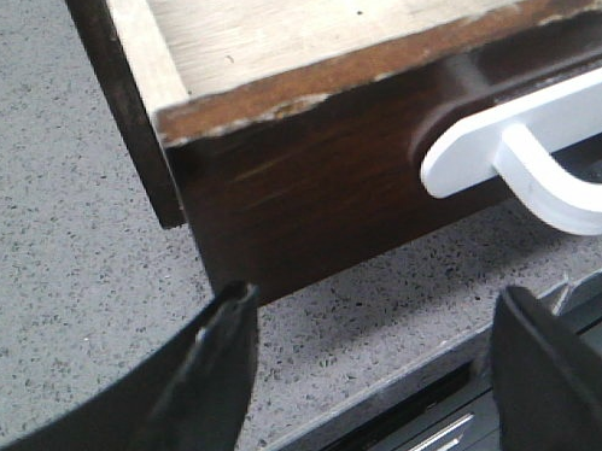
From fingertips to the drawer located at (286, 45), what's the distance (centimetres)?

Around 16.4 centimetres

